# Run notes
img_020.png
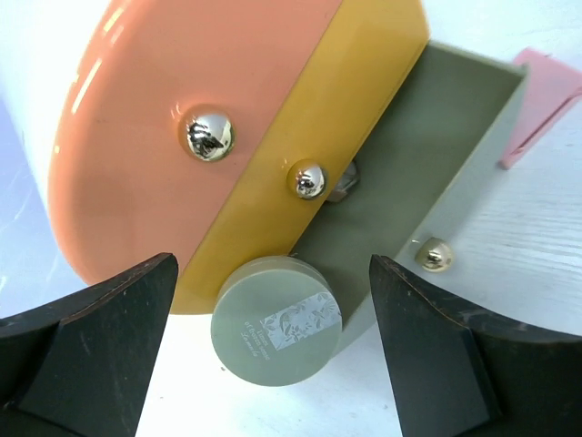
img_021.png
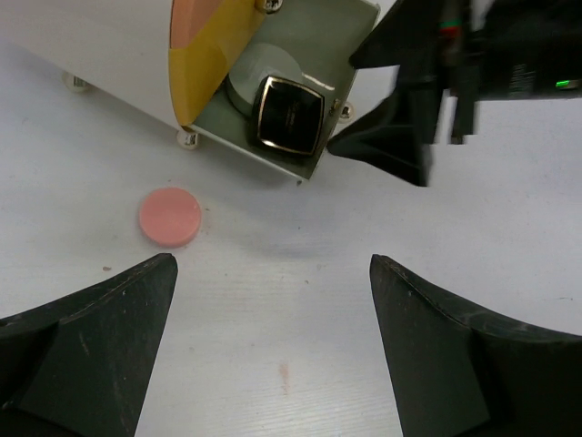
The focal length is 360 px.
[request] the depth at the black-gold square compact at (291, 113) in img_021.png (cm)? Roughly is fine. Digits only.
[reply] 33
